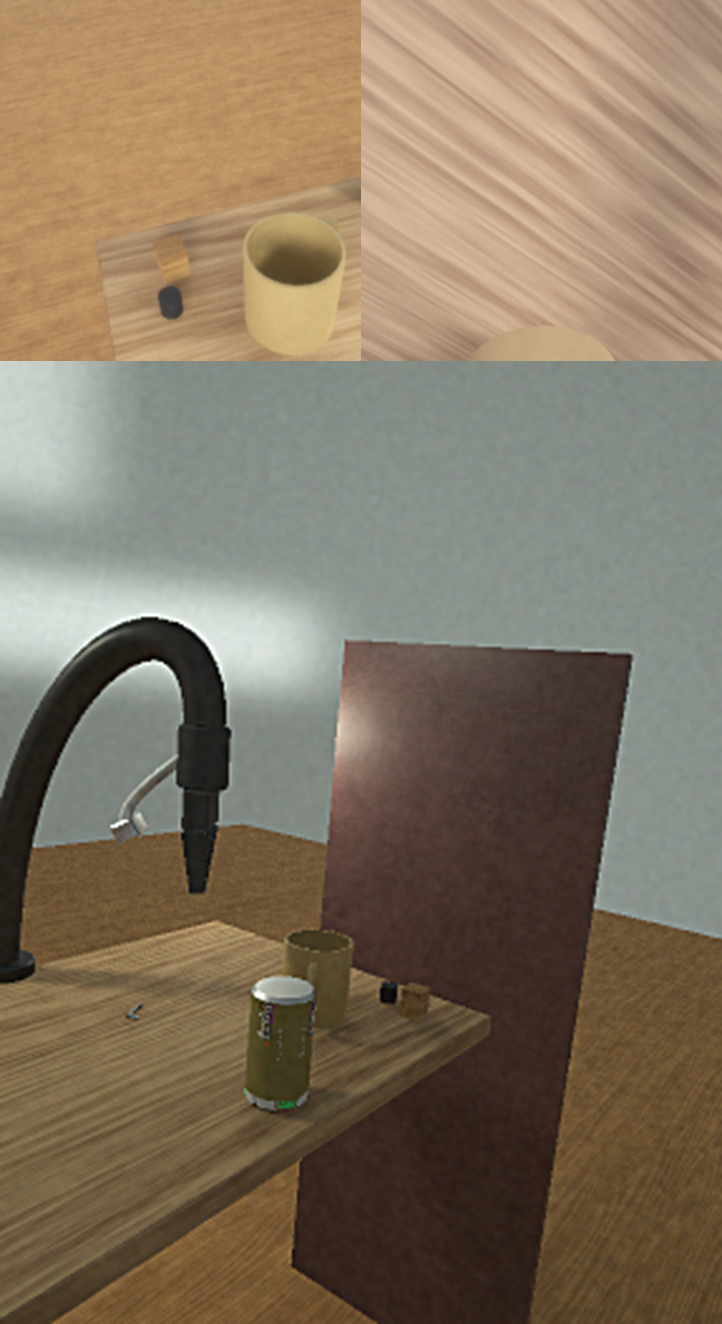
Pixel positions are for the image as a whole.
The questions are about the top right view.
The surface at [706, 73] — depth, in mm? 237
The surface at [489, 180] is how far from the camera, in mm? 246
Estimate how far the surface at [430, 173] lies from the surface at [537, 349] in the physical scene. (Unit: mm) 100
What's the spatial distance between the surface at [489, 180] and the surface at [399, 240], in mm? 51
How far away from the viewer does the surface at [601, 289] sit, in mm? 277
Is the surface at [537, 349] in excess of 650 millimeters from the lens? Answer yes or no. No.
